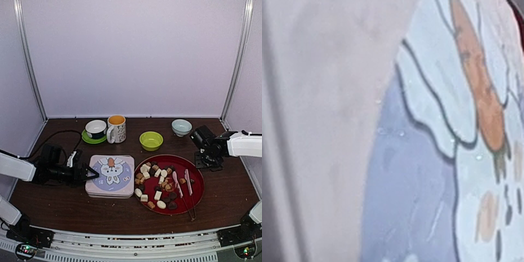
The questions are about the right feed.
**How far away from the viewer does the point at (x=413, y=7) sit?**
That's 9.8 cm.

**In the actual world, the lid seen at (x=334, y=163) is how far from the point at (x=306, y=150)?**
Straight line: 0.7 cm.

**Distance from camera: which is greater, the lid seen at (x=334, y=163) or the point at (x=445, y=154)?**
My answer is the point at (x=445, y=154).

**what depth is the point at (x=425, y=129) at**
It's 9.4 cm away.

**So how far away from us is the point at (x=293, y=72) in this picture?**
About 6.1 cm from the camera.

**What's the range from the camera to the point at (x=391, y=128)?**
8.2 cm from the camera.

